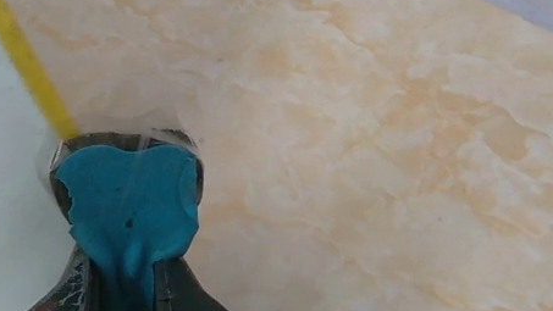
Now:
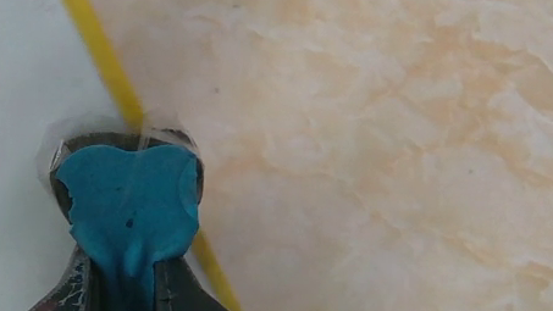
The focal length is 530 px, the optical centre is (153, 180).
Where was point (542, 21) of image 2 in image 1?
[508, 73]
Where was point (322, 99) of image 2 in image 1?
[301, 149]
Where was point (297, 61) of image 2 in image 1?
[277, 113]
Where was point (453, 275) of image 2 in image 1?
out of view
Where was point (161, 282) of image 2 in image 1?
on the gripper
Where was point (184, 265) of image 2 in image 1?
on the gripper
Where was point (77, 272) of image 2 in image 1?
on the gripper
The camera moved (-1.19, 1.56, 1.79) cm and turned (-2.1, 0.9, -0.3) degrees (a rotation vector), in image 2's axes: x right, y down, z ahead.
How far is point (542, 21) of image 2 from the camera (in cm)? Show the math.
In image 1: (508, 73)
Lens distortion: too large to triangulate
Depth ~ 29.1 cm
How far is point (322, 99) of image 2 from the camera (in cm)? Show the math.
In image 1: (301, 149)
Lens distortion: small
Without the rotation = (301, 149) rotated by (2.1, -0.9, 0.3) degrees = (293, 130)
Disparity in y = 130 - 99 = 31 px
Pixels from centre = 130 - 180 = -50 px
Depth = (focal length * move down - pixels from centre * move ahead) / disparity = (530 * 1.56 - (-50) * 1.79) / 31 = (826.8 - (-89.5)) / 31 = 916.3 / 31 = 29.6 cm
